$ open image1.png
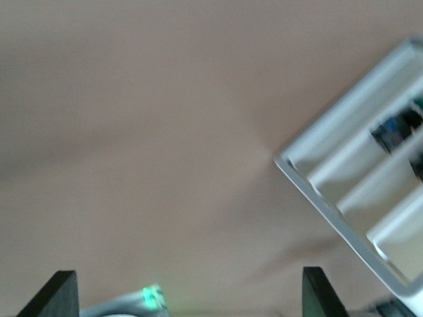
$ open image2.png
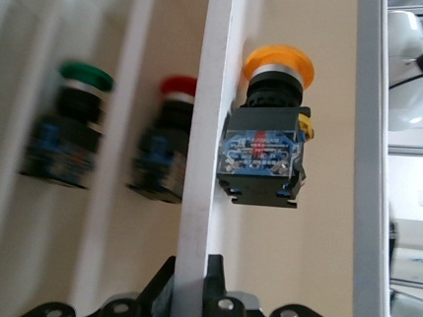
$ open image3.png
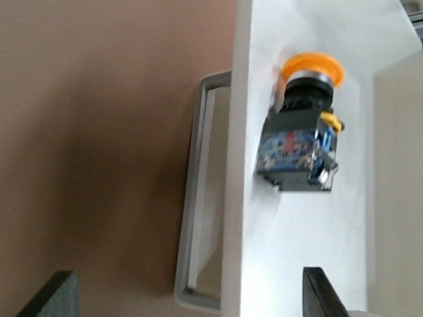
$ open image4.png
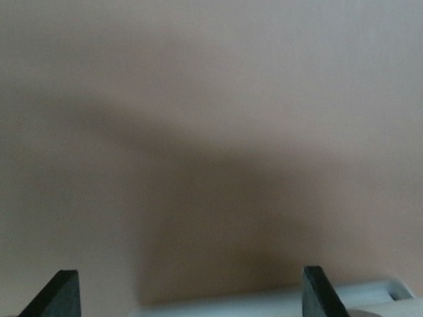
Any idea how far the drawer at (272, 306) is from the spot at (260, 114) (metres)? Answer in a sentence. The straight-line distance between the drawer at (272, 306) and the spot at (260, 114) is 0.200 m.
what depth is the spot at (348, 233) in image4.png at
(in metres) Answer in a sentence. Seen from the camera, the spot at (348, 233) in image4.png lies at a depth of 0.384 m.
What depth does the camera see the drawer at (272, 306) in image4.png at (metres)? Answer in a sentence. The z-distance from the camera to the drawer at (272, 306) in image4.png is 0.396 m.
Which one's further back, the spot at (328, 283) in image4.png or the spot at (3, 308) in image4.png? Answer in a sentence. Comparing the spot at (328, 283) in image4.png with the spot at (3, 308) in image4.png, the object at greater depth is the spot at (3, 308) in image4.png.
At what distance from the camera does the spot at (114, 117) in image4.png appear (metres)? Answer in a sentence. From where the picture was taken, the spot at (114, 117) in image4.png is about 0.334 m away.
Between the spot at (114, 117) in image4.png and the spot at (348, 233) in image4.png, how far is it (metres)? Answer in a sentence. The spot at (348, 233) in image4.png and the spot at (114, 117) in image4.png are 0.252 m apart.
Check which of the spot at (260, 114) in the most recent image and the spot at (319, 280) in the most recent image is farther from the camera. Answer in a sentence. Measured from the camera, the farther of the spot at (260, 114) in the most recent image and the spot at (319, 280) in the most recent image is the spot at (260, 114) in the most recent image.
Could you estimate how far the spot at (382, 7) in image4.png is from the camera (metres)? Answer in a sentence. The camera is separated from the spot at (382, 7) in image4.png by 0.300 m.
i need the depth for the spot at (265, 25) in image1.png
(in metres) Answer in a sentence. The depth of the spot at (265, 25) in image1.png is 0.487 m.
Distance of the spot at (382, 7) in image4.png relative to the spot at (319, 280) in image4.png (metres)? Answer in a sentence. distance from the spot at (319, 280) in image4.png to the spot at (382, 7) in image4.png is roughly 0.253 m
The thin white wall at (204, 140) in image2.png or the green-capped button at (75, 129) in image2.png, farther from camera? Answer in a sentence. Measured from the camera, the farther of the thin white wall at (204, 140) in image2.png and the green-capped button at (75, 129) in image2.png is the green-capped button.
